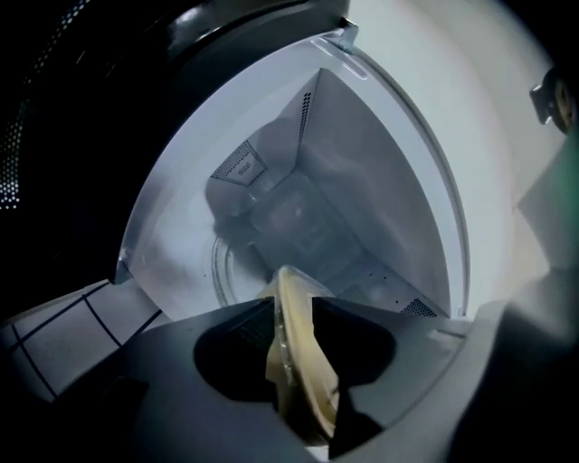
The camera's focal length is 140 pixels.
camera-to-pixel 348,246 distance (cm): 33.2
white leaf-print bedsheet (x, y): not found
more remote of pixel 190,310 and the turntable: turntable
